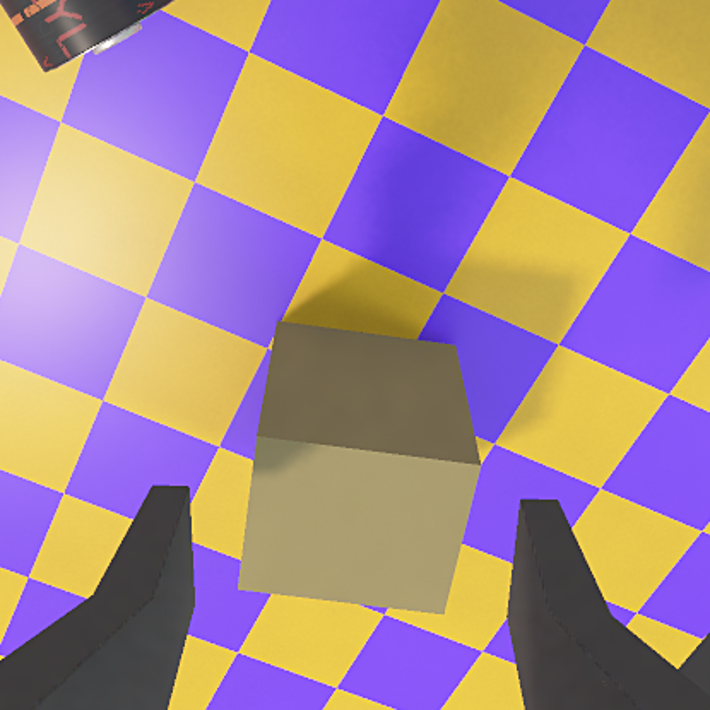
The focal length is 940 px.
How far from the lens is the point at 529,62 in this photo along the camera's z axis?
0.543ft

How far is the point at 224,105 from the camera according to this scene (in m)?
0.169

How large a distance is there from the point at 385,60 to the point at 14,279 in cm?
8.5

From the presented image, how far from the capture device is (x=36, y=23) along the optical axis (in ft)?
0.456

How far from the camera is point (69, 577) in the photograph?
220 mm

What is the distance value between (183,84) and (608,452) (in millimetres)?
116

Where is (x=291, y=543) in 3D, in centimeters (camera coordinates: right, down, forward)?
(-1.1, 3.2, 16.1)

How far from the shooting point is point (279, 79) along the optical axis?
6.57 inches

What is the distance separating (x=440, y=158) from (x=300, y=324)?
0.044m

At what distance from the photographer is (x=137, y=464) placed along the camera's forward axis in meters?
0.206

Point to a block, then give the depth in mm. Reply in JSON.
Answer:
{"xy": [360, 471], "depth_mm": 154}

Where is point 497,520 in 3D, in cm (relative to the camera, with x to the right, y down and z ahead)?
(3.2, 3.7, 21.2)

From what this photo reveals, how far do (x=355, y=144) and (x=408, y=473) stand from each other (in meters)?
0.062

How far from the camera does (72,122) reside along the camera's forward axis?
6.71 inches

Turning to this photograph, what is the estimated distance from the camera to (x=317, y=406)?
0.162m
